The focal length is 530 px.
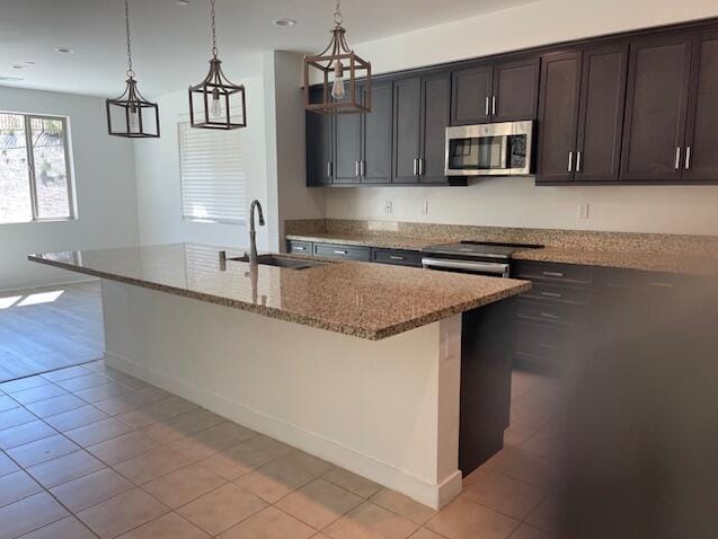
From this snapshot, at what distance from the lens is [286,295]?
224 cm

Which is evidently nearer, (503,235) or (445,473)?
(445,473)

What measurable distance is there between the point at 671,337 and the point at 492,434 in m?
2.39

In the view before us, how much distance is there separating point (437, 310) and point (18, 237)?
7021mm

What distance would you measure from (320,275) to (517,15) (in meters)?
2.60

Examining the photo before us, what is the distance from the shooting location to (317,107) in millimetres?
2379

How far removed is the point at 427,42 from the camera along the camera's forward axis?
4437 millimetres

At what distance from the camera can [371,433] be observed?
2451 millimetres

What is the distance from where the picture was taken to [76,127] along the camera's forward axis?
292 inches

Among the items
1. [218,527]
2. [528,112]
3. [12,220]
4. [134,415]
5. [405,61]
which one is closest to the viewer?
[218,527]

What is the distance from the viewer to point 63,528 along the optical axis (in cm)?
214

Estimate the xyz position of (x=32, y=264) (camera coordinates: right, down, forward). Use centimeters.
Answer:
(-446, -7, 727)

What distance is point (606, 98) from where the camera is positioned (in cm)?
355

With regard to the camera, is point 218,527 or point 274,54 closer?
point 218,527

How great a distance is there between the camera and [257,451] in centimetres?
275

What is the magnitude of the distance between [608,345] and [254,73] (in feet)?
20.4

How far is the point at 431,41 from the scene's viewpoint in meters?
4.41

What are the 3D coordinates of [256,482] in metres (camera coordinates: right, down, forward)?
(-0.48, 0.99, 2.48)

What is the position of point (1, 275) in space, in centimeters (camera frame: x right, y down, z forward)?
(-466, 8, 695)

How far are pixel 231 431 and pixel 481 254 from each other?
2087 millimetres

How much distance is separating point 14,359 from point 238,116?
3498 mm

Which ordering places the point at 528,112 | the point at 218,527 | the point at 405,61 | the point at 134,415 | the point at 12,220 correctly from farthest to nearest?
the point at 12,220 > the point at 405,61 > the point at 528,112 > the point at 134,415 > the point at 218,527
